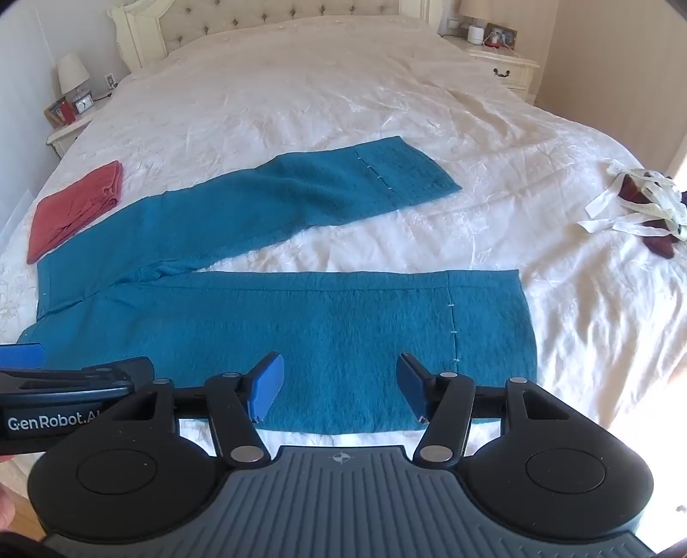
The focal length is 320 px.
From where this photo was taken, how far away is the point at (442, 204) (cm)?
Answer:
51.8 cm.
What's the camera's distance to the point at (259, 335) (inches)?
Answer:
15.5 in.
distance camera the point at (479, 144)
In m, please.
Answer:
0.594 m.
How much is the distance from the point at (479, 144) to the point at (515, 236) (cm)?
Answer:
25.3 cm.
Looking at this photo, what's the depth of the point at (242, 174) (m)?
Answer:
0.579 m.
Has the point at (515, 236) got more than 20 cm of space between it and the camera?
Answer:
Yep.
